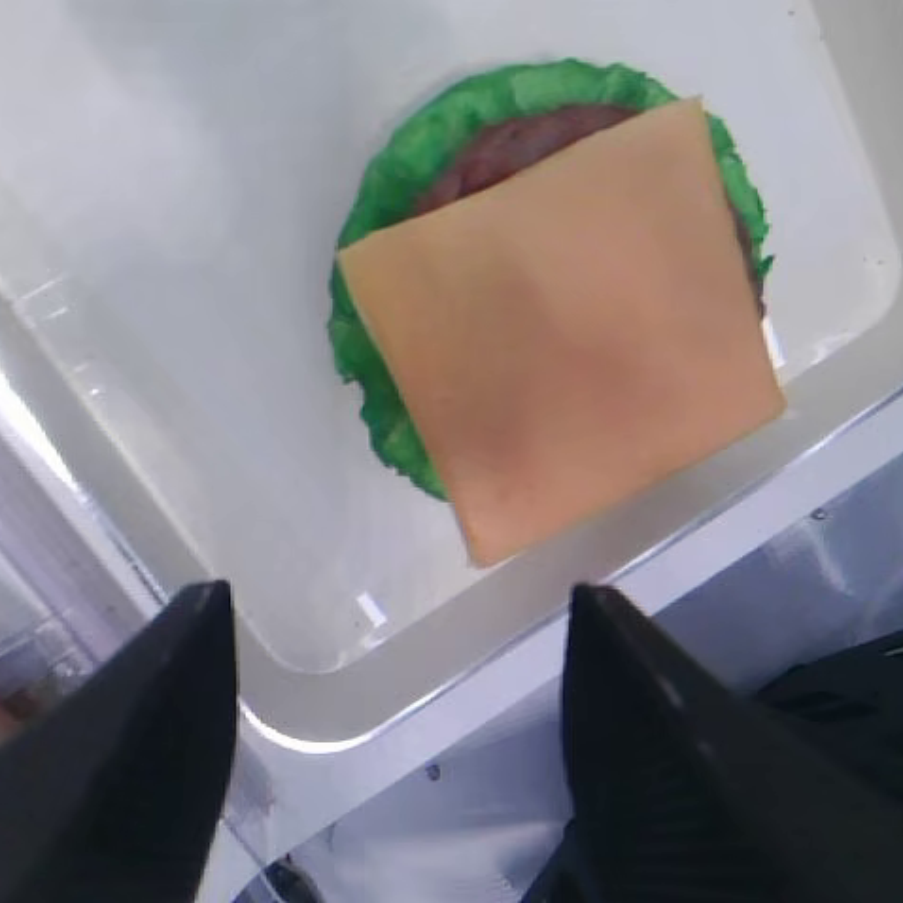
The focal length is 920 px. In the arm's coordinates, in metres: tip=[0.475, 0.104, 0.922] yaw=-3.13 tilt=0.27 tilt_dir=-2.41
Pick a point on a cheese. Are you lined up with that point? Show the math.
Cheese: pixel (565, 325)
Where the gripper would land: (293, 415)
Offset right in the image ≈ 0.056 m
Offset up in the image ≈ 0.028 m
Image right, in the arm's axes = (cos(yaw), sin(yaw)) = (cos(-3.13), sin(-3.13)) = (-1.000, -0.012)
Image up, in the arm's axes = (-sin(yaw), cos(yaw)) = (0.012, -1.000)
Move = offset right × image right + offset up × image up = 0.056 × (-1.000, -0.012) + 0.028 × (0.012, -1.000) = (-0.056, -0.029) m
New position = tip + move = (0.475, 0.104) + (-0.056, -0.029) = (0.419, 0.075) m
Length of the move = √((-0.056)² + (-0.029)²) = 0.063 m
Lined up (within 0.02 m)? 0.063 ≥ 0.02, so no
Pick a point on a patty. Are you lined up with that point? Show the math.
Patty: pixel (511, 146)
Where the gripper would land: (293, 415)
Offset right in the image ≈ 0.045 m
Offset up in the image ≈ 0.067 m
Image right, in the arm's axes = (cos(yaw), sin(yaw)) = (cos(-3.13), sin(-3.13)) = (-1.000, -0.012)
Image up, in the arm's axes = (-sin(yaw), cos(yaw)) = (0.012, -1.000)
Move = offset right × image right + offset up × image up = 0.045 × (-1.000, -0.012) + 0.067 × (0.012, -1.000) = (-0.044, -0.068) m
New position = tip + move = (0.475, 0.104) + (-0.044, -0.068) = (0.431, 0.036) m
Length of the move = √((-0.044)² + (-0.068)²) = 0.081 m
Lined up (within 0.02 m)? 0.081 ≥ 0.02, so no
